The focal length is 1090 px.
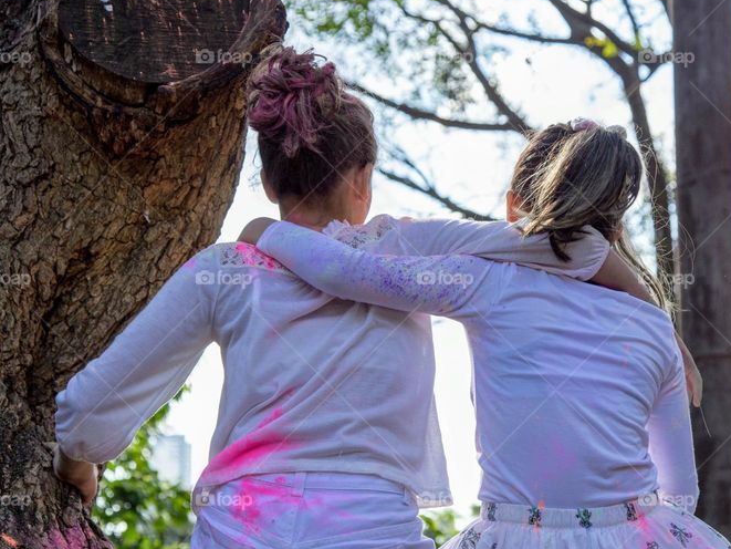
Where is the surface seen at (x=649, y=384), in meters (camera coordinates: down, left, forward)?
(0.21, -0.54, 2.05)

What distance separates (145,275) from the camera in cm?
276

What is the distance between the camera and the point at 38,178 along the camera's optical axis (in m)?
2.60

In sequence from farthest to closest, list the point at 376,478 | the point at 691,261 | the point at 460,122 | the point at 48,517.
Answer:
the point at 460,122, the point at 691,261, the point at 48,517, the point at 376,478

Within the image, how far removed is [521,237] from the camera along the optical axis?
2091 millimetres

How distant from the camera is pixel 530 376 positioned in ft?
6.54

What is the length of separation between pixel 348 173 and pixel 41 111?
0.86 meters

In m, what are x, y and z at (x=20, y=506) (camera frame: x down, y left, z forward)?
(0.48, 0.72, 2.31)

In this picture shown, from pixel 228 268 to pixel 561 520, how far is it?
78cm

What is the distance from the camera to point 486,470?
2.03 meters

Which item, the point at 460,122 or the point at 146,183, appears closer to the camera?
the point at 146,183

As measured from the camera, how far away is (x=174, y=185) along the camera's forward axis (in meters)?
2.79

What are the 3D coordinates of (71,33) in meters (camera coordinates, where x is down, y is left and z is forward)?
(-0.54, 0.66, 2.53)

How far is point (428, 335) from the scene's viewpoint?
2.15 m

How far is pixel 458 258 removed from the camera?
6.85ft

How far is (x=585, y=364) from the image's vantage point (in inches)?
78.8

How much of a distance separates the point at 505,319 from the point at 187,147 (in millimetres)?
1081

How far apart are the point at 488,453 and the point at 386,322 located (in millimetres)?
311

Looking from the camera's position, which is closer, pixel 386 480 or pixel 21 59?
pixel 386 480

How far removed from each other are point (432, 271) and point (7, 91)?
3.92 feet

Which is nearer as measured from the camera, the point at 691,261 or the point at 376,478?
the point at 376,478

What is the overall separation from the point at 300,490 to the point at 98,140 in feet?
3.62

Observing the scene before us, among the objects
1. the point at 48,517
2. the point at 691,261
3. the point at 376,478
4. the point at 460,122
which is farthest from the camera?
the point at 460,122
